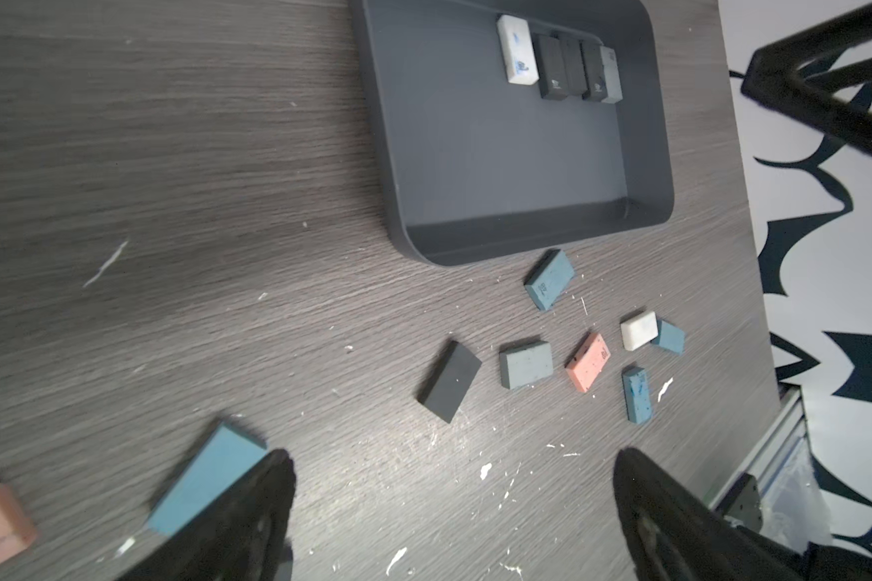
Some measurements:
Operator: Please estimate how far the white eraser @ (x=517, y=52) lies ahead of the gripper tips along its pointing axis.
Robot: Approx. 0.241 m.
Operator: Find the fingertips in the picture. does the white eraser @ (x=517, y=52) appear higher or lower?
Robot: Higher.
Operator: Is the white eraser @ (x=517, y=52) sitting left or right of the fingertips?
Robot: Right.
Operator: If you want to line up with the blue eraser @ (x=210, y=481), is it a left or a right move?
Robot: Left.
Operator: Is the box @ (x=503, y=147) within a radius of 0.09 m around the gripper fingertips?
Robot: Nope.
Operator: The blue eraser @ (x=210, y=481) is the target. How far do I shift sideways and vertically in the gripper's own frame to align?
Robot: Left by 0.111 m; down by 0.060 m.
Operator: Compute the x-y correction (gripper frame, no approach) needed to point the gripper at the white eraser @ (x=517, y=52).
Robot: Right by 0.053 m; up by 0.119 m.
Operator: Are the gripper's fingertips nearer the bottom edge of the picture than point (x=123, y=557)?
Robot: Nope.
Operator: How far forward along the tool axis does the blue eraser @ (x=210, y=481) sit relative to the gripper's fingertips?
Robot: Approx. 0.037 m.
